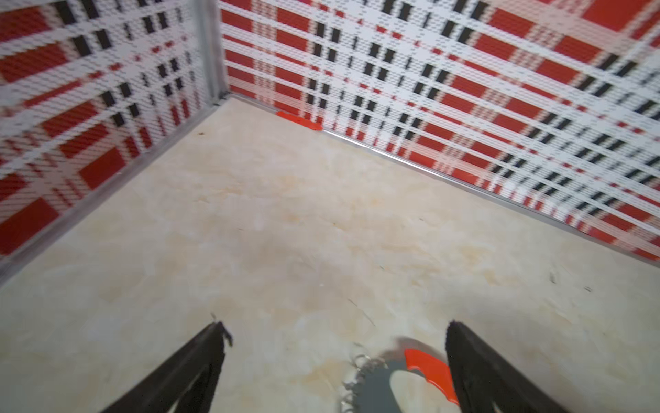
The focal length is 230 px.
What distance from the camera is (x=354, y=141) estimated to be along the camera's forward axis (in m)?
0.556

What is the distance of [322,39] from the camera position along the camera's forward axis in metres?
0.459

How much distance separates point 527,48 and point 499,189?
11.92 inches

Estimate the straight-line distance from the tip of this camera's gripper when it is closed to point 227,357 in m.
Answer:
0.223

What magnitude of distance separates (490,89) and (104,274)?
65.9 centimetres

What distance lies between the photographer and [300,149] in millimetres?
481

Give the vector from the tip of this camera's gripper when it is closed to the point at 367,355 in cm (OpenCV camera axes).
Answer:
(4.1, 12.4, 19.2)

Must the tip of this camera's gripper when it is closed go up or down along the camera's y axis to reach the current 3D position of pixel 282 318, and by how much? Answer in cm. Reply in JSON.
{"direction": "down", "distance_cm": 8.2}

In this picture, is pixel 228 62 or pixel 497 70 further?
pixel 228 62

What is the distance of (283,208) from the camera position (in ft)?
1.265

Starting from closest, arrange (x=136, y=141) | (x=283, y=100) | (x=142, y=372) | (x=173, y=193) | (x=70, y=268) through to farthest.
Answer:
1. (x=142, y=372)
2. (x=70, y=268)
3. (x=173, y=193)
4. (x=136, y=141)
5. (x=283, y=100)

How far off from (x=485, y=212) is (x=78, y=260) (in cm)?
67.5

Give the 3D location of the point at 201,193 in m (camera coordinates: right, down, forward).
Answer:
(-0.209, -0.016, 0.365)

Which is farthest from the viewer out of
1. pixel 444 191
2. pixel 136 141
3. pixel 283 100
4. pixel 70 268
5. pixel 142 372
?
pixel 283 100

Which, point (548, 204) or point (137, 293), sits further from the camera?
point (548, 204)

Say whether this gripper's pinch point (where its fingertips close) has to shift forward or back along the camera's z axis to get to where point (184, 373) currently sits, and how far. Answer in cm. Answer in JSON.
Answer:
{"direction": "back", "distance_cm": 2.3}

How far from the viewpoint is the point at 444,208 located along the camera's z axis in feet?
1.579

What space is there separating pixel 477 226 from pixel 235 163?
0.486m

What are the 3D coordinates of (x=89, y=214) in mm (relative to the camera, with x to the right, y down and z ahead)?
(-323, 13, 304)

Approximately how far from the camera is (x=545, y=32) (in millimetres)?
369

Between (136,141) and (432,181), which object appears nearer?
(136,141)

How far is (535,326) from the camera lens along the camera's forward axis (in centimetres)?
36.8

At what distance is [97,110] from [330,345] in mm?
457

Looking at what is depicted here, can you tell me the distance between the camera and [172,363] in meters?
0.071

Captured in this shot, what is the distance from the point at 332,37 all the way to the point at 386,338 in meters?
0.496

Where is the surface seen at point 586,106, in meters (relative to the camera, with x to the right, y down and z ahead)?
(0.458, -0.167, 0.422)

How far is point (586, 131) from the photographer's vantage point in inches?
17.75
